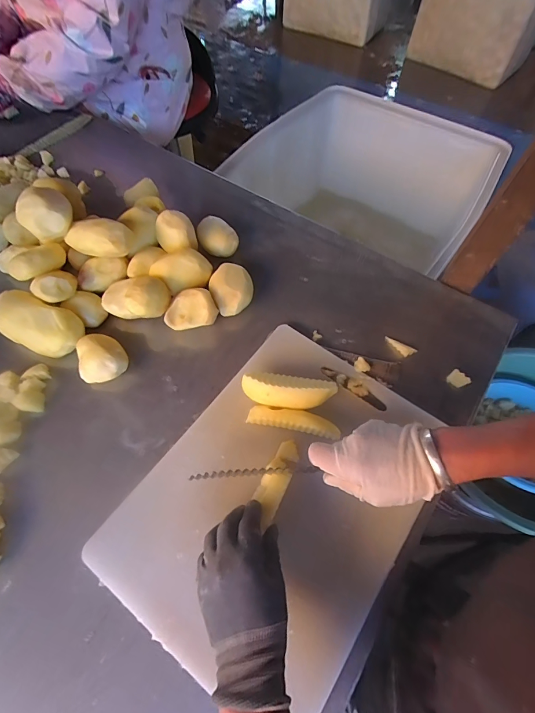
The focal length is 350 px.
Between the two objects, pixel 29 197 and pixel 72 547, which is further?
pixel 29 197

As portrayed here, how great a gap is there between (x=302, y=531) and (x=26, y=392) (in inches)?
15.45

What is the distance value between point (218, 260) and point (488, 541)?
1.831ft

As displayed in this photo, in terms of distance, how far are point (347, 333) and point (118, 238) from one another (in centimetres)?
35.5

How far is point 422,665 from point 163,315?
1.584 feet

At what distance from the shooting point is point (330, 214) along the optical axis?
141.2 centimetres

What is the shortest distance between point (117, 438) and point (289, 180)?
4.421 ft

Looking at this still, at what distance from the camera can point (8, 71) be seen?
0.739 metres

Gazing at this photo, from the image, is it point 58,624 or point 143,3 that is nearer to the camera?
point 58,624

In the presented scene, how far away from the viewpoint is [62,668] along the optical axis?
13.23 inches

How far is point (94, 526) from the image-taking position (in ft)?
1.333

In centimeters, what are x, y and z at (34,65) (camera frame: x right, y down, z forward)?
(-48.4, -60.6, 72.8)

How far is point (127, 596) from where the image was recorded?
36.0cm

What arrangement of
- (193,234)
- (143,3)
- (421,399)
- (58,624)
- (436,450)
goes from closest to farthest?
(436,450)
(58,624)
(421,399)
(193,234)
(143,3)

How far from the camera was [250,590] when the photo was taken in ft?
0.952

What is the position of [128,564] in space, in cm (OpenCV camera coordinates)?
(-14.8, 22.1, 37.1)

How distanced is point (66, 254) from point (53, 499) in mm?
364

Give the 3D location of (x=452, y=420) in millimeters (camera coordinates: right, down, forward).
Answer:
(240, 83, 456)

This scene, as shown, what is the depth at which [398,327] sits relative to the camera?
0.540 m

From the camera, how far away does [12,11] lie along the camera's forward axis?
82.8cm

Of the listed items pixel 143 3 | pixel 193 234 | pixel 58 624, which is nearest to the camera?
pixel 58 624

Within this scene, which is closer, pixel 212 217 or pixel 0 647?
pixel 0 647

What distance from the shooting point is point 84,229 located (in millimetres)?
497
